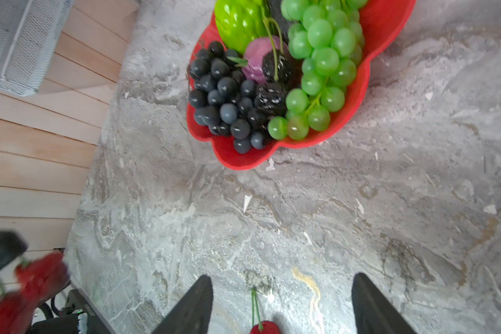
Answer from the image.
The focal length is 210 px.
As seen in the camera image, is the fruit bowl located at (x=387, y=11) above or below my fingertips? above
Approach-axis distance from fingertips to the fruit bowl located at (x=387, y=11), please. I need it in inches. 5.3in
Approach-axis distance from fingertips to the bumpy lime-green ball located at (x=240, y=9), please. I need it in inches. 7.9in
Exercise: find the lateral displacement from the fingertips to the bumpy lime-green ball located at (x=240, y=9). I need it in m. left: 0.037m
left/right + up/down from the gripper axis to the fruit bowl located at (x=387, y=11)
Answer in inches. right: 3.4in, up: 4.4in
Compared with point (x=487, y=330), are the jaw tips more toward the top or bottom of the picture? top
